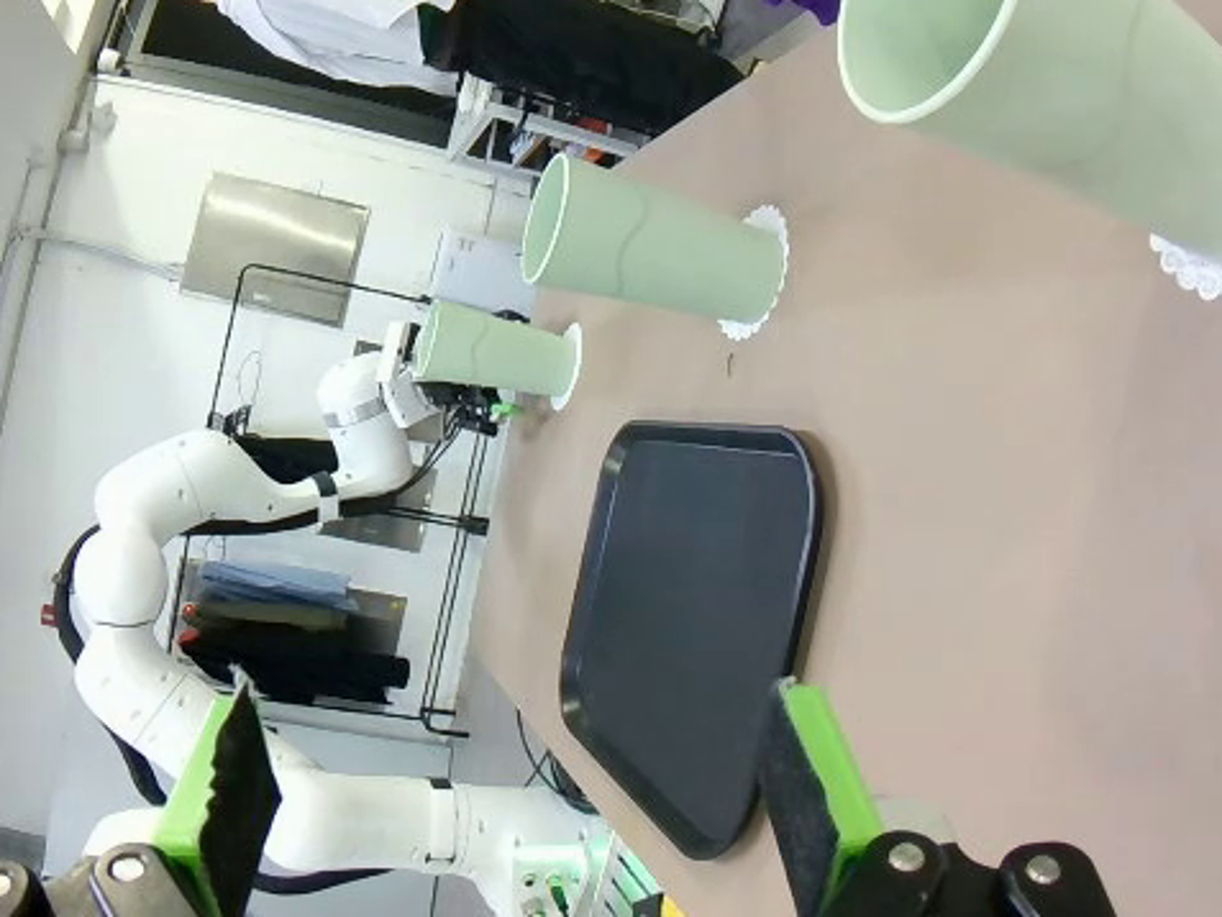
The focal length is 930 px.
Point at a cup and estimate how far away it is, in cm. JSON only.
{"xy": [608, 234], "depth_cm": 56.6}
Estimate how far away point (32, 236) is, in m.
3.948
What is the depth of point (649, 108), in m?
2.434
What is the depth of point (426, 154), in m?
4.317
